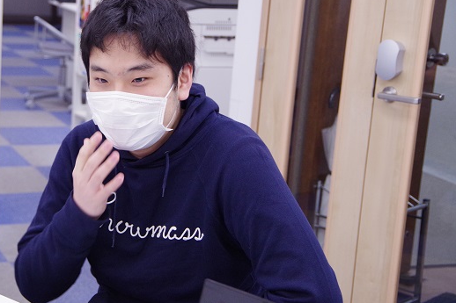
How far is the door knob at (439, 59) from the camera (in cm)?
430.0
